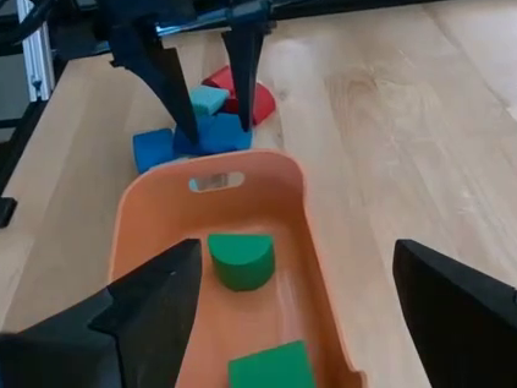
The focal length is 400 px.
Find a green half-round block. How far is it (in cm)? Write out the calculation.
Location: (242, 251)
Edges: (213, 262), (274, 262)
Size in pixels = 274 - 213 = 61 px
Physical size ~ 3.5 cm
Depth = focal length * physical size / size in pixels = 400 * 3.5 / 61 = 23.0 cm
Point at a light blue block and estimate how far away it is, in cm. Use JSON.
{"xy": [207, 97], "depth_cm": 34.4}
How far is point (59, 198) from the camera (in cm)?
30.4
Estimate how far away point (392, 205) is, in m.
0.271
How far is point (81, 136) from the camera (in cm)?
35.4
